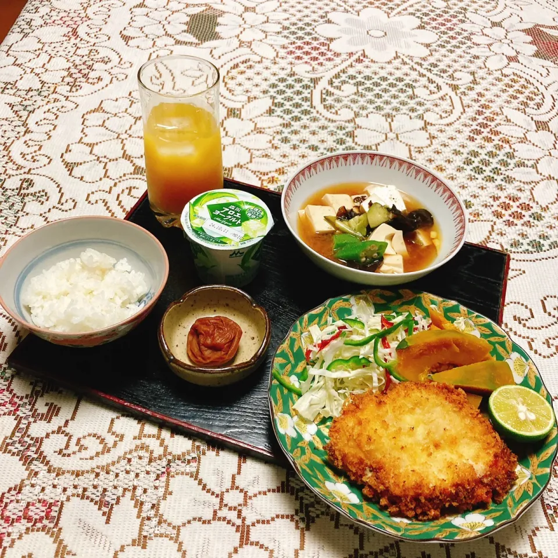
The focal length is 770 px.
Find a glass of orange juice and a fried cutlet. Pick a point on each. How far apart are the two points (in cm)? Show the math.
Glass of orange juice: at (179, 132), depth ≈ 63.4 cm
Fried cutlet: at (422, 450), depth ≈ 51.0 cm
Difference in the image plane ≈ 29.1 cm
Depth difference = 63.4 - 51.0 = 12.4 cm
Distance = sqrt(difference in the image plane^2 + depth difference^2) = sqrt(29.1^2 + 12.4^2) = 31.6 cm
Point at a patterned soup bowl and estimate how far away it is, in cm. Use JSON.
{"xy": [384, 175], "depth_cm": 69.9}
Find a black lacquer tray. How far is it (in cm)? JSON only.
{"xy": [283, 303], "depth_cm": 62.0}
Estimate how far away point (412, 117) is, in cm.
83.2
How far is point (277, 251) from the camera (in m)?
0.66
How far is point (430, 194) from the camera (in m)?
0.68
